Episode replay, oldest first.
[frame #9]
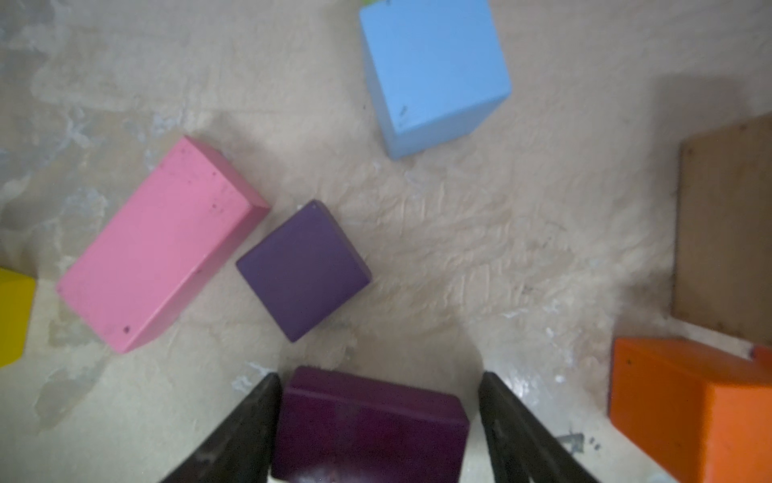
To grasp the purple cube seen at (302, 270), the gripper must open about 0.03m.
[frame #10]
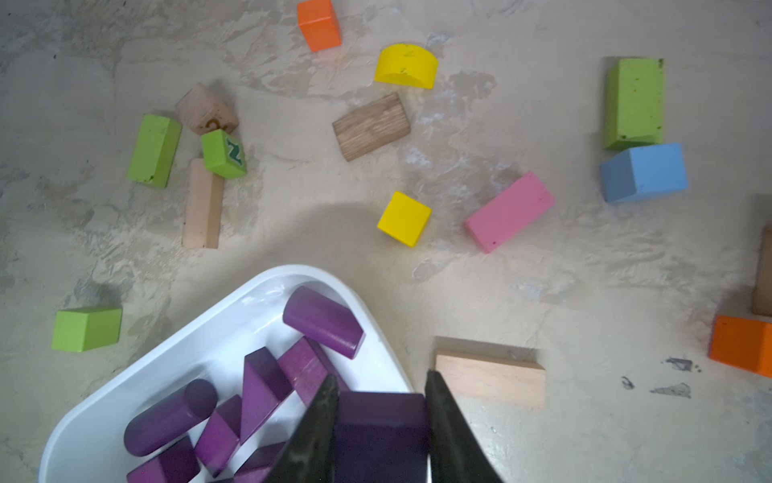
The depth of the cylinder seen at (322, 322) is 0.20m.
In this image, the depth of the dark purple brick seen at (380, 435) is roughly 0.08m.
